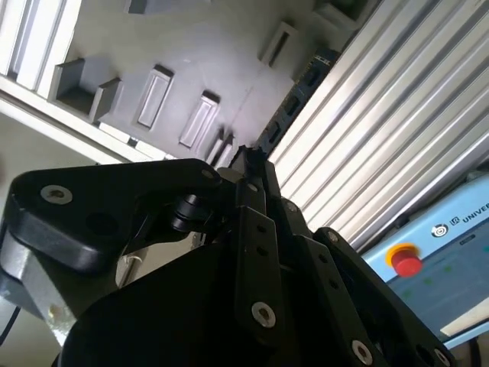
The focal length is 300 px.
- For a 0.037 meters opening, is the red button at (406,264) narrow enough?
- yes
